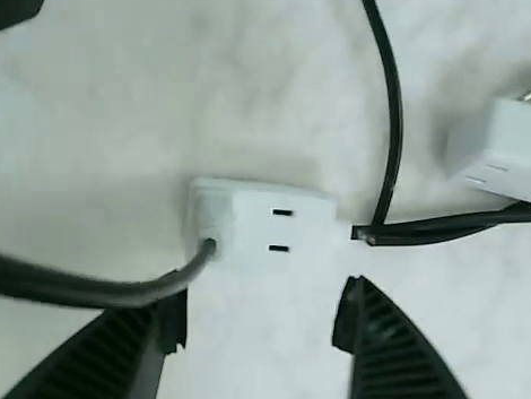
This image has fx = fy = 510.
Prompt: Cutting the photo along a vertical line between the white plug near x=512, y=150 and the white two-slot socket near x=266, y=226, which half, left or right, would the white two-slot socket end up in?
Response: left

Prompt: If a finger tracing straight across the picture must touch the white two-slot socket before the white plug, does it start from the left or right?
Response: left

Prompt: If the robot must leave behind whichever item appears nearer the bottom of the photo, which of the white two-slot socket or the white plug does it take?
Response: the white plug

